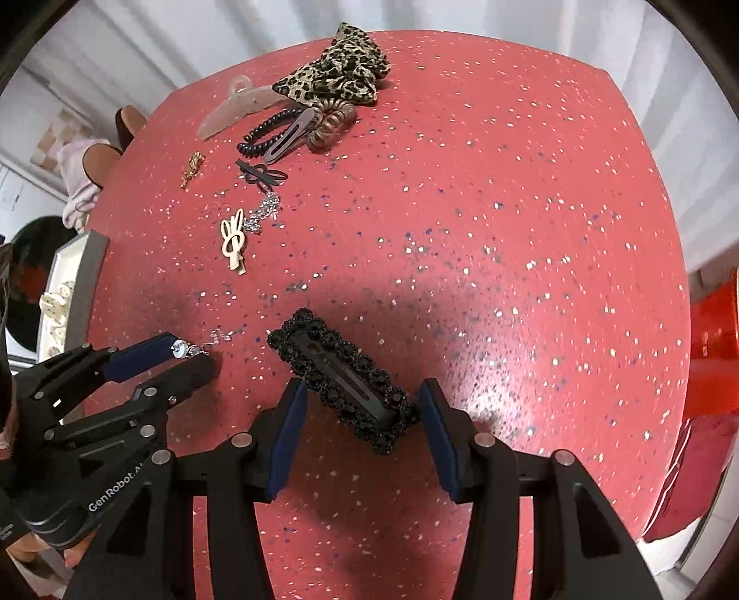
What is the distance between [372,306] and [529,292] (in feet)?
0.28

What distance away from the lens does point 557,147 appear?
0.479ft

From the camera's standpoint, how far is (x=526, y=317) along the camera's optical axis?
0.13m

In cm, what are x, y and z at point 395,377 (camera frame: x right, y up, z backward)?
(1.7, -3.1, -14.0)

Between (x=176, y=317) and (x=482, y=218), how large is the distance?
22.0 centimetres

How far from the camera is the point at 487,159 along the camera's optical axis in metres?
0.15

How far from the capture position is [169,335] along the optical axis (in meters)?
0.16

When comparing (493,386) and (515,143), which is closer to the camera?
(493,386)

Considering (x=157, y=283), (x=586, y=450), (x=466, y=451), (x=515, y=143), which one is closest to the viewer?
(x=466, y=451)

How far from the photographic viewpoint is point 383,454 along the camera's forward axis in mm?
126

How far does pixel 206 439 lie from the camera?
157mm

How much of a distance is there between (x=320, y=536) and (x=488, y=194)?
0.740 feet

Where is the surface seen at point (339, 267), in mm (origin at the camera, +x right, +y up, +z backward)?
(-13, 27, -160)

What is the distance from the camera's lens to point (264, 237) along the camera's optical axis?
0.18 metres

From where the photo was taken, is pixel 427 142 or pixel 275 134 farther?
pixel 275 134

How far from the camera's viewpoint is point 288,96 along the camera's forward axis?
0.18 meters

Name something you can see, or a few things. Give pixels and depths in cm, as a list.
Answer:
- black beaded barrette (344,378): 12.4 cm

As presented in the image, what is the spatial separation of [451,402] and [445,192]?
4.72 inches
